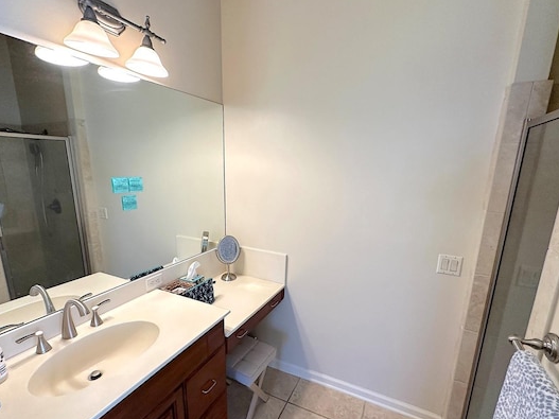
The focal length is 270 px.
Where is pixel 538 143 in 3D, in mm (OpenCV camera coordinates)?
(1061, -265, 1113)

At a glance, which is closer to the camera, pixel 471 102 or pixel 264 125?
pixel 471 102

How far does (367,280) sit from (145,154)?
1.50m

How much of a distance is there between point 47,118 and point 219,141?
3.14 feet

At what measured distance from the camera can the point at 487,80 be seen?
1287 millimetres

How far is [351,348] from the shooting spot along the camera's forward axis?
177cm

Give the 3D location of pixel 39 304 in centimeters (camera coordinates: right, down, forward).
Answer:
(-96, 39, 109)

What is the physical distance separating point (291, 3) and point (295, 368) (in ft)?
7.91

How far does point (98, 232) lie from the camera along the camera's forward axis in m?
1.35

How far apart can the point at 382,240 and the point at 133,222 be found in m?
1.42

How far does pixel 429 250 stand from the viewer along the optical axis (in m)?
1.49

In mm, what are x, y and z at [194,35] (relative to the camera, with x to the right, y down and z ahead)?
(-492, -1006, 1668)

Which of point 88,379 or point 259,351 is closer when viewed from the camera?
point 88,379

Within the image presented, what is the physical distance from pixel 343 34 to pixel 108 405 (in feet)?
6.26

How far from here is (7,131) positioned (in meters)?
1.02

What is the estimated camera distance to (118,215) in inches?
57.1

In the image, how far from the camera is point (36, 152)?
44.0 inches

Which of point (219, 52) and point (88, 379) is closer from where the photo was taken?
point (88, 379)

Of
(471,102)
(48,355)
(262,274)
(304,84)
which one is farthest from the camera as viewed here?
(262,274)

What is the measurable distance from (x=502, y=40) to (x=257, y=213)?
156 centimetres

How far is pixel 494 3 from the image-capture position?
1246 millimetres

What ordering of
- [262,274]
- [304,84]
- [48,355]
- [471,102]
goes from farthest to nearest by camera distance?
[262,274], [304,84], [471,102], [48,355]

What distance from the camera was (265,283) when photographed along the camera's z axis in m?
1.91
